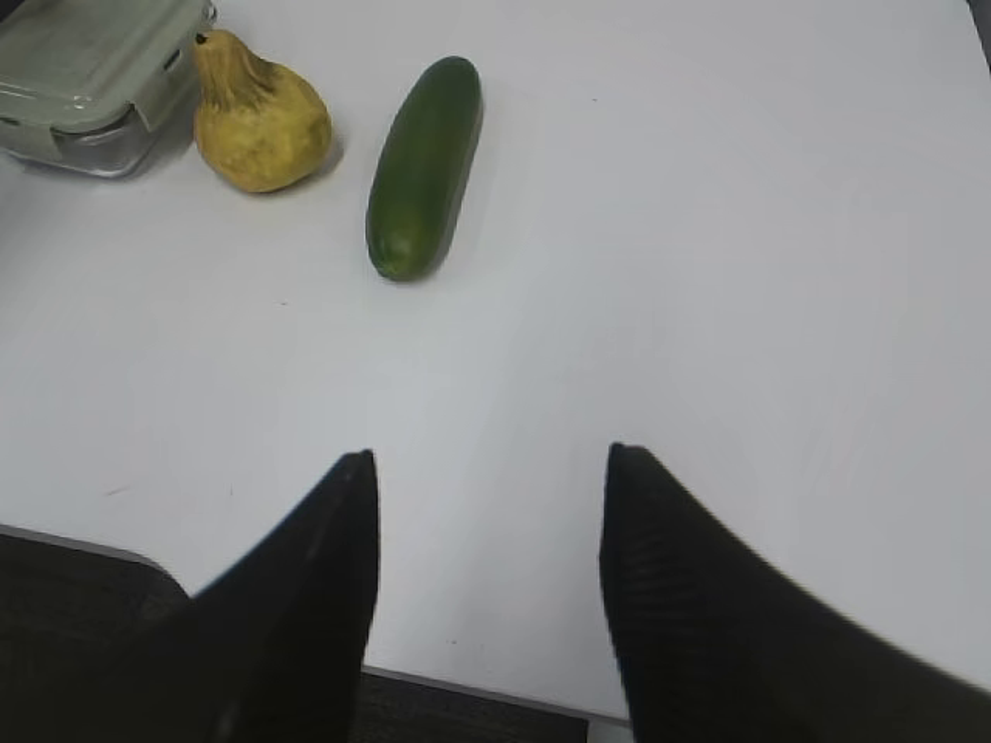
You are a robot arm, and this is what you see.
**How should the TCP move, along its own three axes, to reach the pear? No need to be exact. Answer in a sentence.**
The gripper-frame move from the fingertips to the pear is 115 mm to the left, 13 mm up and 322 mm forward.

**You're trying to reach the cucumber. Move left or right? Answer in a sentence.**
To grasp the cucumber, the jaws have to slide left.

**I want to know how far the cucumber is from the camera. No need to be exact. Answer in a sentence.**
Looking through the camera, the cucumber is about 415 mm away.

